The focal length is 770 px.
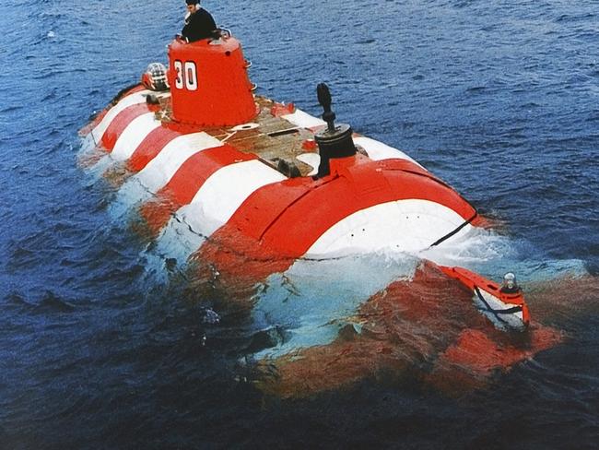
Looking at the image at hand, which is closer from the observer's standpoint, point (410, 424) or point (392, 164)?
point (410, 424)

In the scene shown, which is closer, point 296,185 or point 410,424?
point 410,424

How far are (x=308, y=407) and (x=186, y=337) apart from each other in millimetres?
2298

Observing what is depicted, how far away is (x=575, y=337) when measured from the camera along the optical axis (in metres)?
8.27

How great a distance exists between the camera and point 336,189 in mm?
9875

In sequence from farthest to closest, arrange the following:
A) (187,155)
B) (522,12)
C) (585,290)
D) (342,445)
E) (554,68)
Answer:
(522,12)
(554,68)
(187,155)
(585,290)
(342,445)

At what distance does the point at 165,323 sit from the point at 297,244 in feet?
6.51

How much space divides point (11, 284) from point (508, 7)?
1942cm

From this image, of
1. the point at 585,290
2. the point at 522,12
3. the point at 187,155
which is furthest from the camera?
the point at 522,12

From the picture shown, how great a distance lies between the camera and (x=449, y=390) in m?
7.69

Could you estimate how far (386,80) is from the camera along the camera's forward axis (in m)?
20.5

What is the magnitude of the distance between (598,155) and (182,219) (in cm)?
744

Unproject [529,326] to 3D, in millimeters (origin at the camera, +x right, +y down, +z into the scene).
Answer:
(2508, 1111, 8367)

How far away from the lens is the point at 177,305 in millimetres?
10266

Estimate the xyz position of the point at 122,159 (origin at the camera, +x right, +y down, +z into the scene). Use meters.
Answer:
(-3.42, -1.25, 14.80)

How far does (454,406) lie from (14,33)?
99.4ft

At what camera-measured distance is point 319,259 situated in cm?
958

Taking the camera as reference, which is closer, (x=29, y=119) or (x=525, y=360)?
(x=525, y=360)

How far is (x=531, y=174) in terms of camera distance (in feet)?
43.4

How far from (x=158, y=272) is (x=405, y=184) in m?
3.81

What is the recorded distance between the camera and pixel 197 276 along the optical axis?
1060cm

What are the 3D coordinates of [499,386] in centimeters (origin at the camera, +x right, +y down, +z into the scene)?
(201, 162, 768)

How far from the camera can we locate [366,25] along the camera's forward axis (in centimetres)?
2658
